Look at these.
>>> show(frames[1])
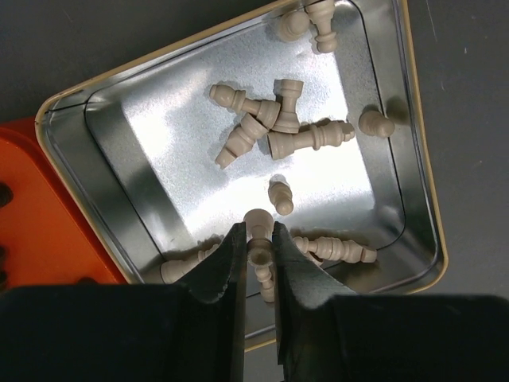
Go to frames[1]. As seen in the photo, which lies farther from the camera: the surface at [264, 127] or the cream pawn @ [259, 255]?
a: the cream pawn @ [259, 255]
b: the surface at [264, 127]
b
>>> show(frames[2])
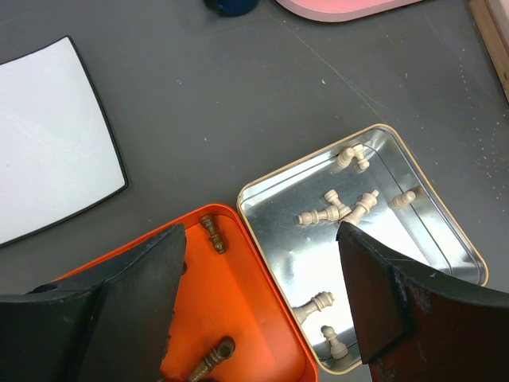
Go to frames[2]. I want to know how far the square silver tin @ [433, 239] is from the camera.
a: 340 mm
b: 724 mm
a
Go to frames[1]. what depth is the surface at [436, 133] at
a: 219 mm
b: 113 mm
a
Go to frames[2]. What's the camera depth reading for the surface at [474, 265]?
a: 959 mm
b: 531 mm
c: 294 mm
c
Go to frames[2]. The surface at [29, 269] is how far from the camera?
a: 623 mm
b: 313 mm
b
